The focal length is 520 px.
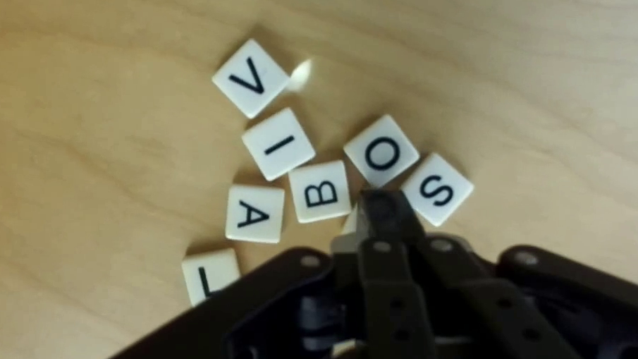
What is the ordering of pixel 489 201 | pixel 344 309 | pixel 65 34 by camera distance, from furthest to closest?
1. pixel 489 201
2. pixel 65 34
3. pixel 344 309

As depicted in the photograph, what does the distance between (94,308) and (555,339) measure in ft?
0.498

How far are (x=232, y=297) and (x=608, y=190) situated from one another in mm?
141

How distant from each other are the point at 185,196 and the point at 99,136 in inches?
1.37

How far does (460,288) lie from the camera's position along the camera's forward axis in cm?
10.7

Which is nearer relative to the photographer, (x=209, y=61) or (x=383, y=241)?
(x=383, y=241)

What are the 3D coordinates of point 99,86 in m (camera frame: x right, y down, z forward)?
(-0.072, -0.030, 0.164)

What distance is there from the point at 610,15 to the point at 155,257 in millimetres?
171

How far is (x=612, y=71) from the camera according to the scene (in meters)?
0.174

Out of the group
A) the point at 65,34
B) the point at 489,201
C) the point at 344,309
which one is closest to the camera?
the point at 344,309

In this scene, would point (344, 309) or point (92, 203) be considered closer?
point (344, 309)

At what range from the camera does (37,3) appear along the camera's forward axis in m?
0.158

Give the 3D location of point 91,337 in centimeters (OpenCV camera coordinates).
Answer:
(-8.2, 5.7, 18.4)

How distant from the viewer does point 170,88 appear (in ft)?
0.544

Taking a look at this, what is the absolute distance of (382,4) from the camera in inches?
6.48

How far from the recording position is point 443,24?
0.167m

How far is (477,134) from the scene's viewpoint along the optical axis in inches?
6.92

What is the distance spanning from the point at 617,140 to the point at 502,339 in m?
0.119

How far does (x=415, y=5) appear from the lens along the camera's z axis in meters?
0.165

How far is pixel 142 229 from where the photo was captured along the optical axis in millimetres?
176

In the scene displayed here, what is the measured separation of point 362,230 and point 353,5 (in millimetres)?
72

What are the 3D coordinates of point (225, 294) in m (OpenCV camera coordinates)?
(-0.020, 0.024, 0.108)

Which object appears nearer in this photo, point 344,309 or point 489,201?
point 344,309
